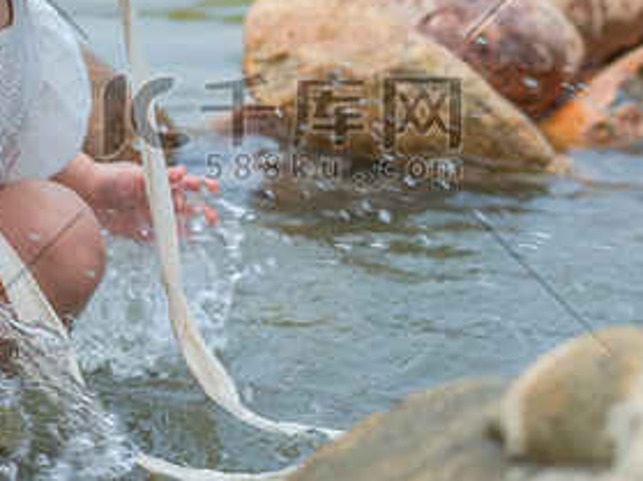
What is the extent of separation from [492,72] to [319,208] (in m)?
0.91

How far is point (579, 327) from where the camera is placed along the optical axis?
3.07 meters

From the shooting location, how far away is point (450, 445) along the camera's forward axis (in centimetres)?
167

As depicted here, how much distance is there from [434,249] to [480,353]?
583mm

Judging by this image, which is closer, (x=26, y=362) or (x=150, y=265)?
(x=26, y=362)

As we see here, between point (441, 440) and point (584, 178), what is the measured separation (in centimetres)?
242

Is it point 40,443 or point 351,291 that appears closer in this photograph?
point 40,443

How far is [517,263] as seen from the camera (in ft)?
11.2

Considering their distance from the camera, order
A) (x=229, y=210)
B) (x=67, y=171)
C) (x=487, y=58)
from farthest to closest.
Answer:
(x=487, y=58), (x=229, y=210), (x=67, y=171)

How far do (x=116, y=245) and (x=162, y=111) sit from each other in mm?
882

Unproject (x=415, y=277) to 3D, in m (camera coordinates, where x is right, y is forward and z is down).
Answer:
(0.19, 3.38, 0.08)

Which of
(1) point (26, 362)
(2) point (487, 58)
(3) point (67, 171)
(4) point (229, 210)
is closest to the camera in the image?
(1) point (26, 362)

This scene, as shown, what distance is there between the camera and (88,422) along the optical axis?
8.86 ft

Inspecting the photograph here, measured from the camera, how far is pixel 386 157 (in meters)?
4.11

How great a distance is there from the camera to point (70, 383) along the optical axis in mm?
2656

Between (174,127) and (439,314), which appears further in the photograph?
(174,127)

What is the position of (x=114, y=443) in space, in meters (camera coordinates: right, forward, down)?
(-0.34, 2.65, 0.33)

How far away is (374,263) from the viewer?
3474 millimetres

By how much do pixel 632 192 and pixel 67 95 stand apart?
1.51 meters

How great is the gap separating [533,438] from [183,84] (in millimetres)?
3159

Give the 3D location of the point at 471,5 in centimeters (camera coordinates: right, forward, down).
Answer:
(42, 457, -66)

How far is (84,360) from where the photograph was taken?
120 inches

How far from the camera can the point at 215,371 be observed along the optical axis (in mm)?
2638
